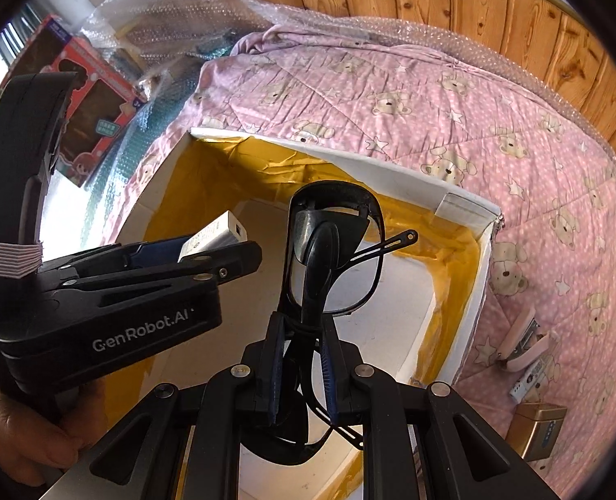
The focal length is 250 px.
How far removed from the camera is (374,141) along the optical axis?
0.273 meters

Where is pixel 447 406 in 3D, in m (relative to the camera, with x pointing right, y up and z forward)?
(0.044, -0.047, 0.057)

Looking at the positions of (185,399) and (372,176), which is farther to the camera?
(372,176)

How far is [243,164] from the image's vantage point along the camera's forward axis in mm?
195

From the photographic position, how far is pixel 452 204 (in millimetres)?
114

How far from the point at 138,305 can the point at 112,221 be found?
0.415 meters

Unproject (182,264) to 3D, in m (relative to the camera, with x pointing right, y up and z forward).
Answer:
(-0.053, -0.006, 0.097)

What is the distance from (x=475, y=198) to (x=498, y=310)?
15.0 cm

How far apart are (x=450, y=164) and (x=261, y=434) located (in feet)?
0.979

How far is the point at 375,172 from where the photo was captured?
0.127 metres

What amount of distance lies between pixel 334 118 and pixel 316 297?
0.892 feet

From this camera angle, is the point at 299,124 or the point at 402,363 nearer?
the point at 402,363

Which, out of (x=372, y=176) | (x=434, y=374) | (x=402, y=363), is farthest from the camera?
(x=402, y=363)

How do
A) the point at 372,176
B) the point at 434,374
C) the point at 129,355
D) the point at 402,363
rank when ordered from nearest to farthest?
the point at 129,355 < the point at 434,374 < the point at 372,176 < the point at 402,363

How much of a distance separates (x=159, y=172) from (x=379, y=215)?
16.6cm

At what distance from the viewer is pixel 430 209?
129 mm

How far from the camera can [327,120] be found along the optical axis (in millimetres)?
300

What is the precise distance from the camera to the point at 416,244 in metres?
0.180

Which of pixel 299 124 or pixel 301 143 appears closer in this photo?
pixel 301 143

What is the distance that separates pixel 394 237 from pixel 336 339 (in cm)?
6.1

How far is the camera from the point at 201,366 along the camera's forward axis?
22.8 centimetres

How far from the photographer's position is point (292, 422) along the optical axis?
0.322 ft

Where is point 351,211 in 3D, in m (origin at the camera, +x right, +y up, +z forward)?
(0.022, 0.020, 0.127)
